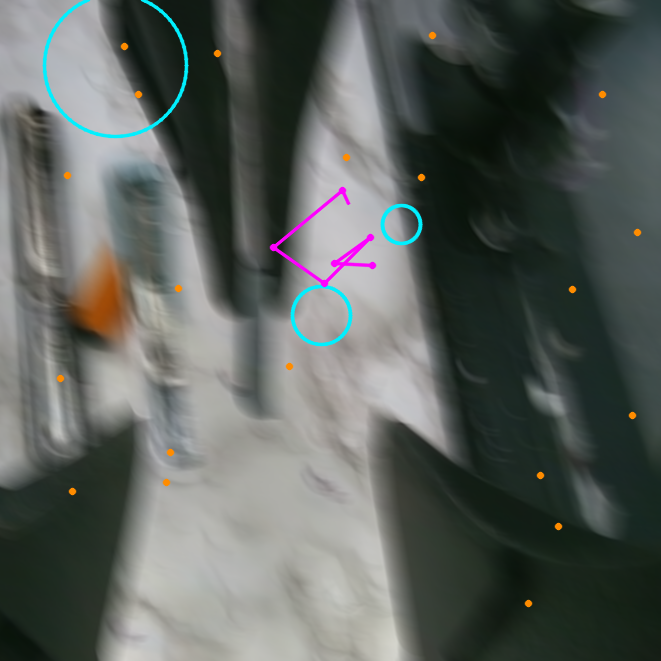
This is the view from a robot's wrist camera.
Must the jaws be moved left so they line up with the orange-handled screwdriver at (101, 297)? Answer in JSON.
{"estimate": true}
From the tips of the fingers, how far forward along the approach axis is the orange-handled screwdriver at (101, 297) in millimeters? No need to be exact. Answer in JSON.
{"estimate_mm": 166}
